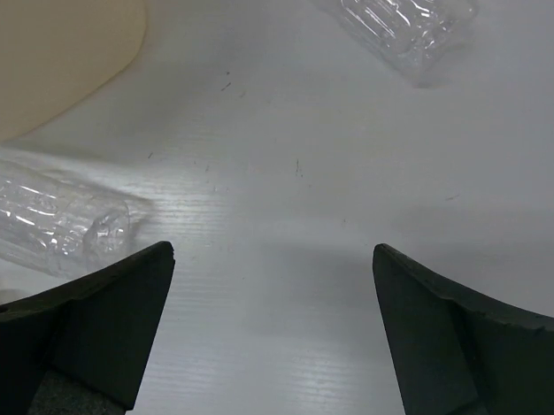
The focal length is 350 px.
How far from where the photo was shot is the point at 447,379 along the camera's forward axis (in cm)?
8.0

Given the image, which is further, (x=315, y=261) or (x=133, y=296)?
(x=315, y=261)

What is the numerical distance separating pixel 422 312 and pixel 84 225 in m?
0.259

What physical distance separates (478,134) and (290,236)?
0.551 feet

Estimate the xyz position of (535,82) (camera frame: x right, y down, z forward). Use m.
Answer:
(0.205, -0.099, 0.267)

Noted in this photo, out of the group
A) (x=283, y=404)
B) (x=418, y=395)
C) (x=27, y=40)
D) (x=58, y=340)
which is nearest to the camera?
(x=58, y=340)

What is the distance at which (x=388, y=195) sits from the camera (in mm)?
267

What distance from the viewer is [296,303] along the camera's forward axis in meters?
0.265

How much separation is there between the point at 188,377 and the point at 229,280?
80 millimetres

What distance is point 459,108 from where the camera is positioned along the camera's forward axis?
0.879 feet

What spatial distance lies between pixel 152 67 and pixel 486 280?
30.9cm

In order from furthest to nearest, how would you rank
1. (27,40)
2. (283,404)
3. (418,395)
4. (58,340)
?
(283,404) > (27,40) > (418,395) > (58,340)

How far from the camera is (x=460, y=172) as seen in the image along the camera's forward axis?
0.266 metres

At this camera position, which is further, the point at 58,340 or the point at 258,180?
the point at 258,180

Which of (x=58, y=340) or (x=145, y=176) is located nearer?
(x=58, y=340)

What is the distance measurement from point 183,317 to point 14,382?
0.208 metres

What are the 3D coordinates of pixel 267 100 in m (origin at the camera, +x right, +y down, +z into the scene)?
(-0.007, -0.084, 0.272)

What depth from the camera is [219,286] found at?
26.7 cm

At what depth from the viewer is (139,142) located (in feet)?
0.896

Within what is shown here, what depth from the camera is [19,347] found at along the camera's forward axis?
66 mm

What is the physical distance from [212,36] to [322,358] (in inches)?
10.45

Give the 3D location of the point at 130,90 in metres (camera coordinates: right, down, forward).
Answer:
(-0.116, -0.092, 0.275)

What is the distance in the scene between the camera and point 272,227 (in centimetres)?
26.8
